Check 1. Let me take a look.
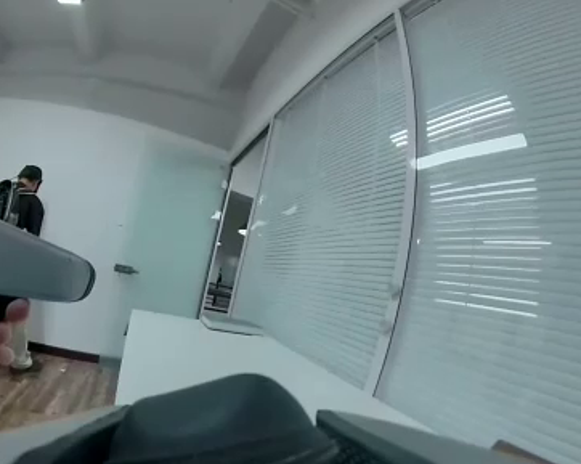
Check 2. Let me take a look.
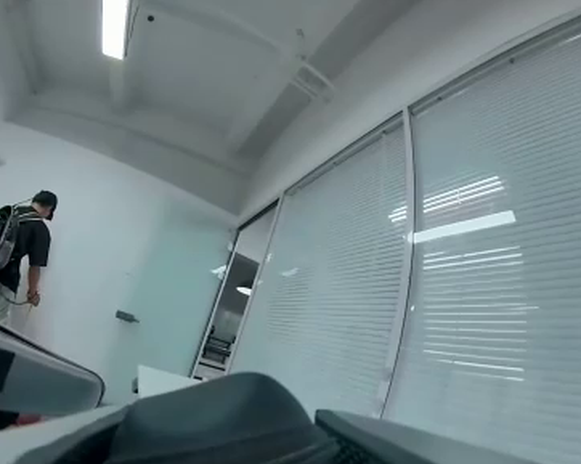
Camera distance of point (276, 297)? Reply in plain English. Relative to the camera, point (276, 297) sits at a depth of 140.6 centimeters.
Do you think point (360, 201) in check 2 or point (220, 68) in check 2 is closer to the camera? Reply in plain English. Of point (360, 201) in check 2 and point (220, 68) in check 2, the shallower in depth is point (360, 201) in check 2.
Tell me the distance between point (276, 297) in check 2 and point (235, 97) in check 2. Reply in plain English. The vector from point (276, 297) in check 2 to point (235, 97) in check 2 has a length of 232.2 centimeters.
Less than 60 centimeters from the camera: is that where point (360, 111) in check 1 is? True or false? False
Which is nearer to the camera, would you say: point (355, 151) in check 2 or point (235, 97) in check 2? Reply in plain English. Comparing point (355, 151) in check 2 and point (235, 97) in check 2, the smaller distance from the camera belongs to point (355, 151) in check 2.
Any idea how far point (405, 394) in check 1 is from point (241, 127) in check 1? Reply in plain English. Measured point to point, point (405, 394) in check 1 and point (241, 127) in check 1 are 263.3 centimeters apart.
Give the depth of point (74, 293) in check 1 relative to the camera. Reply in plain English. From the lens, point (74, 293) in check 1 is about 8.7 centimeters away.
